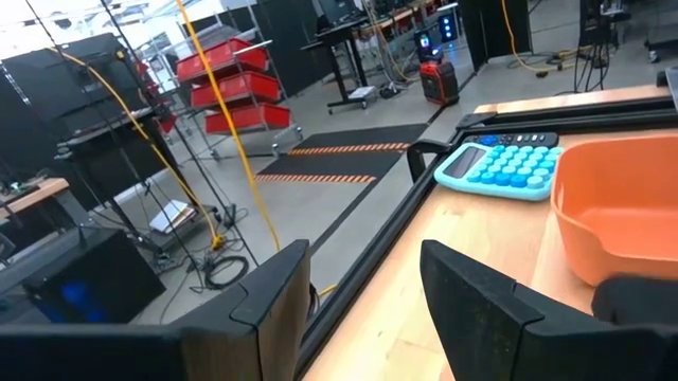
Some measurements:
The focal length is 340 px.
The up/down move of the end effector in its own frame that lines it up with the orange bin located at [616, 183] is 5.2 cm down.
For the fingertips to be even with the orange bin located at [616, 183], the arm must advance 23.1 cm.
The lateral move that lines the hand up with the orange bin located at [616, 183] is 26.6 cm to the right.
